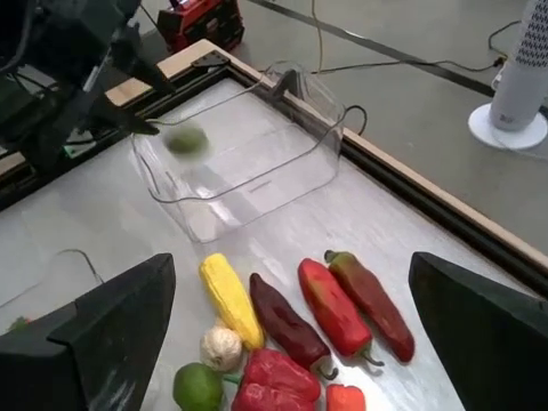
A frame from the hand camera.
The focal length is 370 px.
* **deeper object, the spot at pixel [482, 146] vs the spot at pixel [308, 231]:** spot at pixel [482, 146]
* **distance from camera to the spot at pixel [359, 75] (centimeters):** 230.2
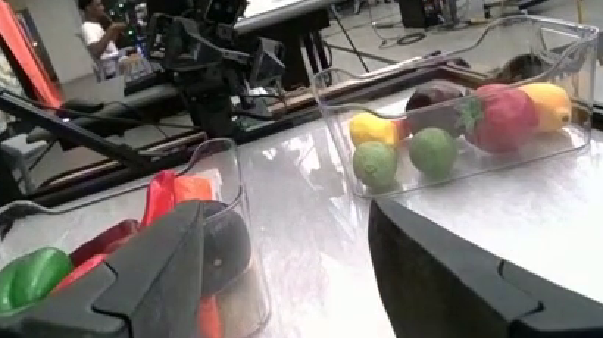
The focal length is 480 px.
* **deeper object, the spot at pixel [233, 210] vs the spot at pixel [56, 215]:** spot at pixel [56, 215]
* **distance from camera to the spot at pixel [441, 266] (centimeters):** 7.8
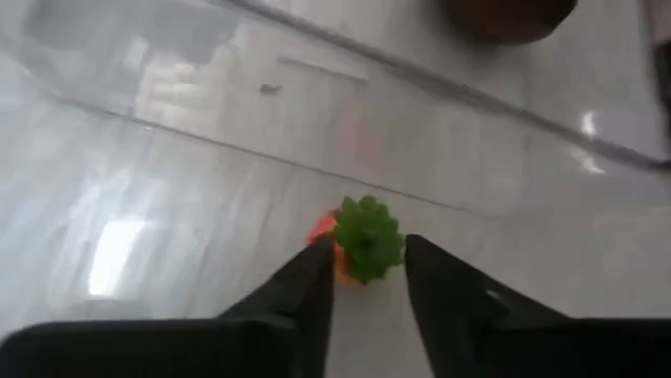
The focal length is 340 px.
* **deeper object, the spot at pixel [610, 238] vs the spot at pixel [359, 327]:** spot at pixel [610, 238]
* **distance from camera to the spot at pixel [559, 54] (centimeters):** 23.0
